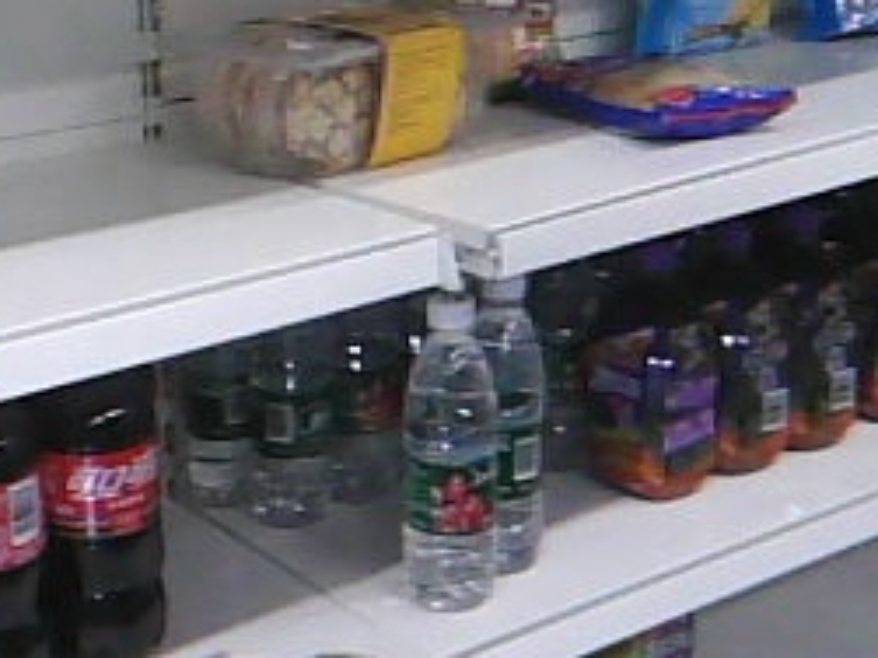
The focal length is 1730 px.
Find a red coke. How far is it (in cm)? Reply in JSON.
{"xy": [96, 425], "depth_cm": 108.0}
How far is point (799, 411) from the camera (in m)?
1.424
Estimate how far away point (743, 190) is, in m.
1.147
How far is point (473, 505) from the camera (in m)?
1.178
